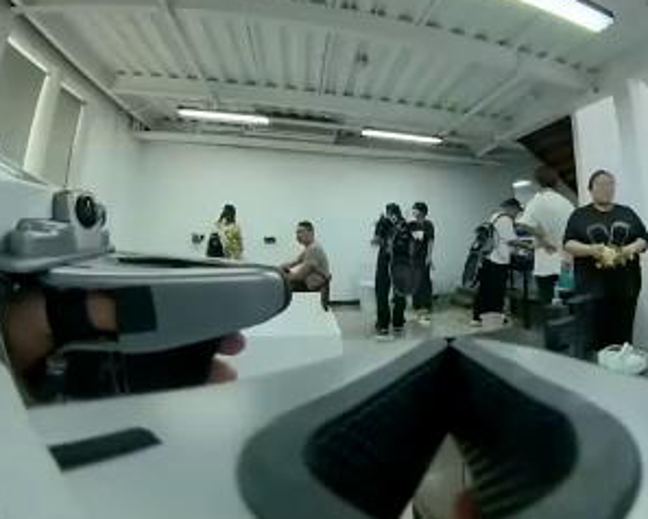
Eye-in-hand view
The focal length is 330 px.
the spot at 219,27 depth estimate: 233.9 centimeters
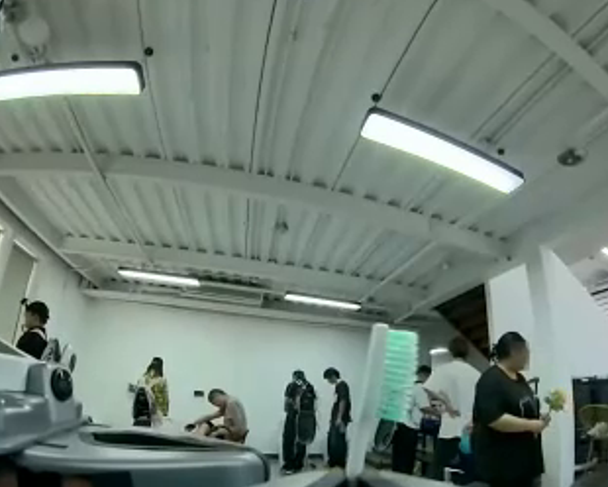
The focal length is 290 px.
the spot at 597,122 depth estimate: 118.5 centimeters
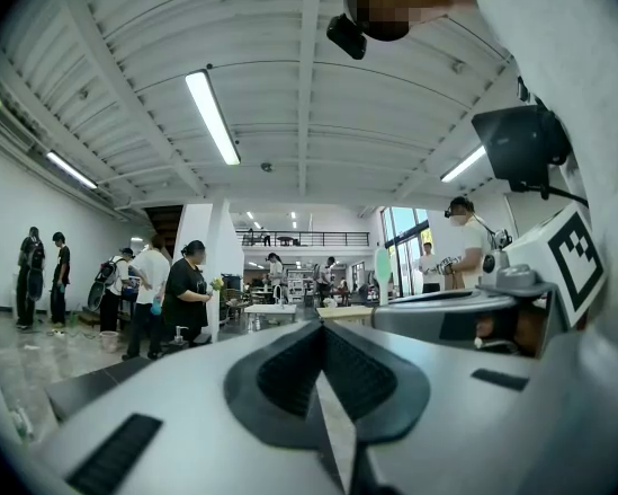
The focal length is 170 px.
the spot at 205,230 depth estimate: 272.4 centimeters
